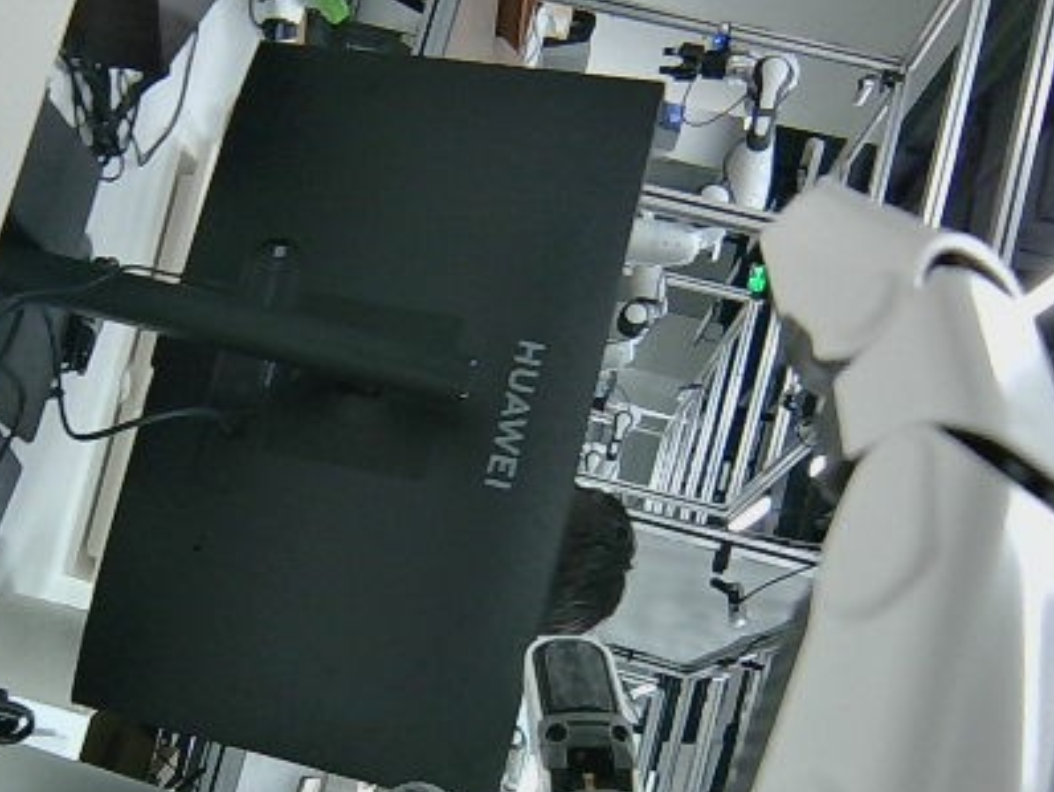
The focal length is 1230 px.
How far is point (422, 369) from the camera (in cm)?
79.7
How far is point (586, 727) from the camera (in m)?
0.218
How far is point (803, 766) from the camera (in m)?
0.100
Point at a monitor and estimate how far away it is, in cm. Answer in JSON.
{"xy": [327, 570], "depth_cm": 82.2}
